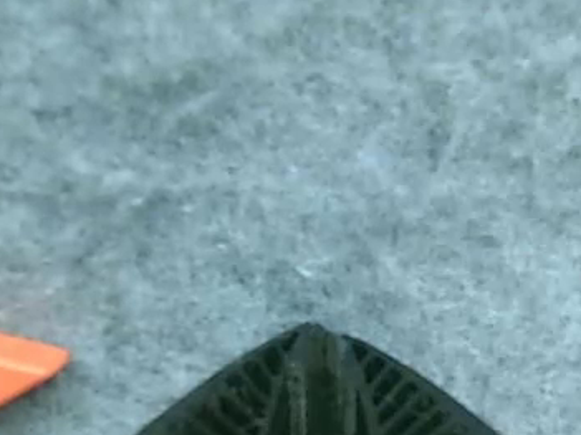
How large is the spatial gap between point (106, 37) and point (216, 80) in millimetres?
17

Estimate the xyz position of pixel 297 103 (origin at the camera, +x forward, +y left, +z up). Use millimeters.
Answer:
(110, -1, 17)

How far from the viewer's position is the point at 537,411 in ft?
0.379

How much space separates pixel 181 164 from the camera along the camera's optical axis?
11.4 cm

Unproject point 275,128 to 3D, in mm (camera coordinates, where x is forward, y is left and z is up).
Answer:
(111, 2, 13)

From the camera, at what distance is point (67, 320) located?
121 mm

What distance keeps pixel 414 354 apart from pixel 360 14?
0.053 meters

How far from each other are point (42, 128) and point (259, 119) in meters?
0.032

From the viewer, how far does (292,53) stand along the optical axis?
10.9cm

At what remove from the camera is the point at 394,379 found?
0.347ft

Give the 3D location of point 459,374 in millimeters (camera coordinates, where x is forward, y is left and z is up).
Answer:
(116, -27, -25)

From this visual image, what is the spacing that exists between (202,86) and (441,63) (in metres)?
0.035

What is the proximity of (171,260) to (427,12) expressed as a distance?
5.4 cm

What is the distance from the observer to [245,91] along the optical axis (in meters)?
0.111

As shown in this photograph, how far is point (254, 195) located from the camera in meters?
0.114

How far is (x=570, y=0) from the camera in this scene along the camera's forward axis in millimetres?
103

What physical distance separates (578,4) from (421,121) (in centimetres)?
2.8

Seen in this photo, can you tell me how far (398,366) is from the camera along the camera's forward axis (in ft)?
0.348
